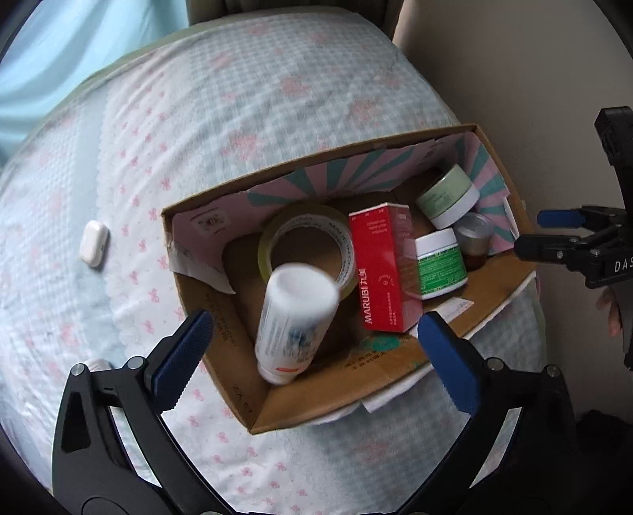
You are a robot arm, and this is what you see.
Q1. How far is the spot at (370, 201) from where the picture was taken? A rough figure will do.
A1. 0.26 m

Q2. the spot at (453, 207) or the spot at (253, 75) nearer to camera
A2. The spot at (453, 207)

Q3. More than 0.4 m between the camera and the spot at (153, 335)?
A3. No

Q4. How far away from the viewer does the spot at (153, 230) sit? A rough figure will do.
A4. 0.24 m

